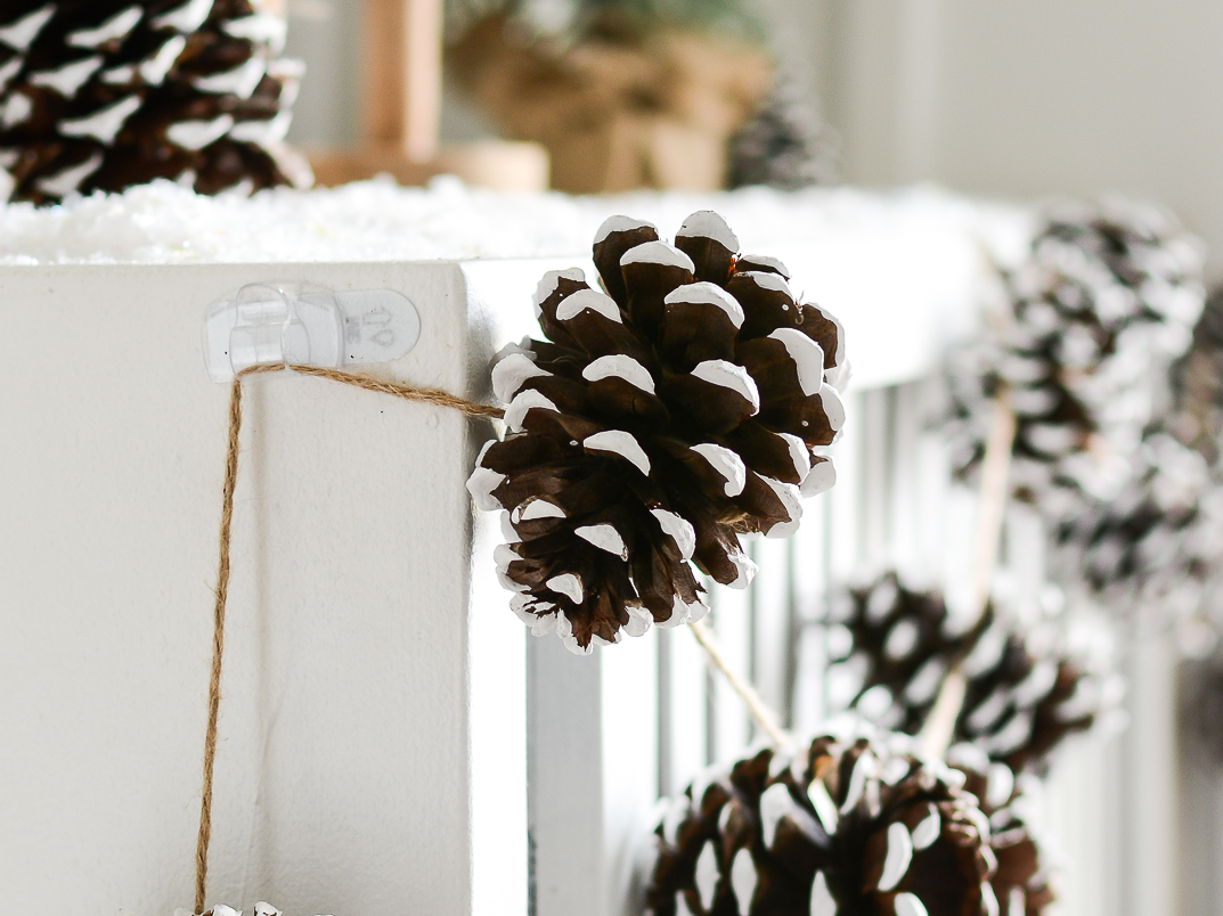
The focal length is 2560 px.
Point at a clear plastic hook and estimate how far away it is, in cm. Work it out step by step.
Pixel: (306, 328)
Opposite edges: (203, 335), (417, 321)
Apparent span = sqrt((417 - 203)^2 + (335 - 321)^2) = 214 px
True span: about 3.5 cm
Distance from the camera = focal length * true span / apparent span = 2560 * 3.5 / 214 = 41.9 cm
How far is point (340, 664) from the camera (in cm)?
43.0
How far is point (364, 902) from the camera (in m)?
0.434
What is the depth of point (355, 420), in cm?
42.3
